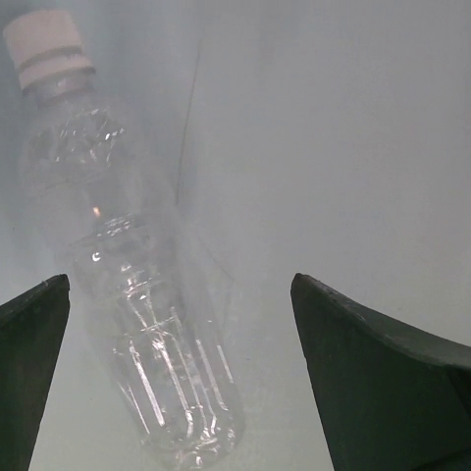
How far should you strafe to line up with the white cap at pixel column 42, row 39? 67 mm left
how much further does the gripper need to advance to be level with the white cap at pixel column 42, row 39 110 mm
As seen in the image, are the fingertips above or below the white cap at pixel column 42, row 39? below
